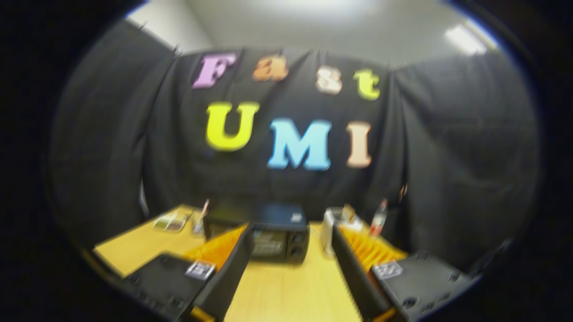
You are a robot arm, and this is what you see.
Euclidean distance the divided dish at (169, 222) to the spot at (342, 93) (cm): 133.9
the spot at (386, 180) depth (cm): 94.3
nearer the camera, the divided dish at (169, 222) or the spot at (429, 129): divided dish at (169, 222)
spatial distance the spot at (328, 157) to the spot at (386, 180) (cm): 44.0
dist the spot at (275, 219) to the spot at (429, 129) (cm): 100.1
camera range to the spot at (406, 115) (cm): 85.0
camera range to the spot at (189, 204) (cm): 92.1
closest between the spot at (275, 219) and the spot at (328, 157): spot at (275, 219)
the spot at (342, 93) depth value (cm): 99.7
